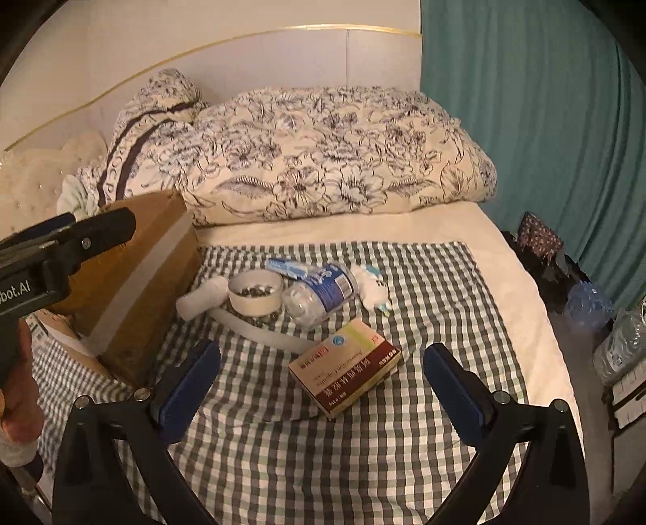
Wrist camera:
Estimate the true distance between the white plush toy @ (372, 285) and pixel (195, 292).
0.238m
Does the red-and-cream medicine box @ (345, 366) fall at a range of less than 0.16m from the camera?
nope
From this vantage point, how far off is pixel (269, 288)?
0.385m
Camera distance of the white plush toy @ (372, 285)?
0.324m
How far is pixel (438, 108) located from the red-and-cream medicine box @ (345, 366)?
0.861m
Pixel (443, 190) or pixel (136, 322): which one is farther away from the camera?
pixel (443, 190)
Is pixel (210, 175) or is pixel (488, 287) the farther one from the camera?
pixel (210, 175)
